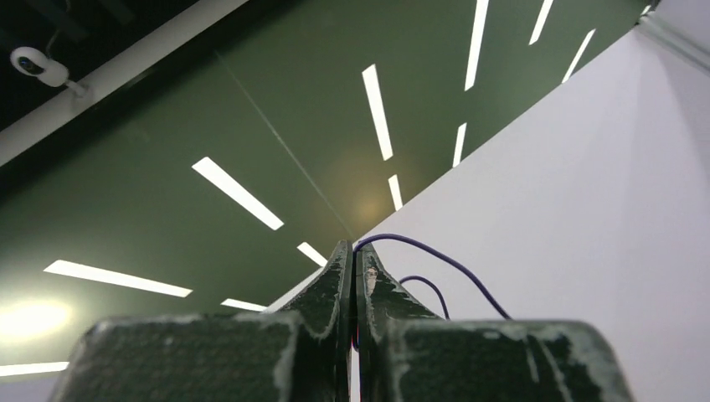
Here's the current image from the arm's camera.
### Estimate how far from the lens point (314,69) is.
135.7 cm.

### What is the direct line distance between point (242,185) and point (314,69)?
57.9 cm.

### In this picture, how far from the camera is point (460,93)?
197.7 cm.

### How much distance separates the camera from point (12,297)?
129.0 cm.

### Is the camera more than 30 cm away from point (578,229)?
Yes.

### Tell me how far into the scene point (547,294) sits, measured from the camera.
68.5 cm.

